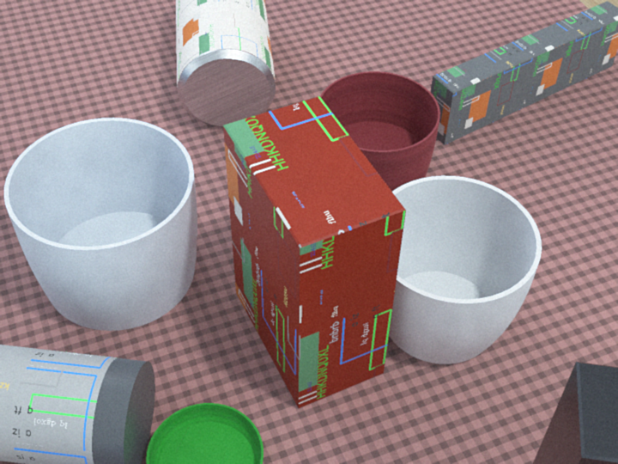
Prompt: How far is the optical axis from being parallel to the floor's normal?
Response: Around 42°

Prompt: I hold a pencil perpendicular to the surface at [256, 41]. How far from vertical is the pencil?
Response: Around 42°

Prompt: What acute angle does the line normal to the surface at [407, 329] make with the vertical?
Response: Around 82°

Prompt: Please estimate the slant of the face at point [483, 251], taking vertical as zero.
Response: Around 11°

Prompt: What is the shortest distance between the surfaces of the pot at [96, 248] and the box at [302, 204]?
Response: Around 0.02 m

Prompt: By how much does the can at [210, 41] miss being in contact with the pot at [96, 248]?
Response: Around 0.08 m

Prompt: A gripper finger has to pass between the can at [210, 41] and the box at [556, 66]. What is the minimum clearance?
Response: Around 0.10 m

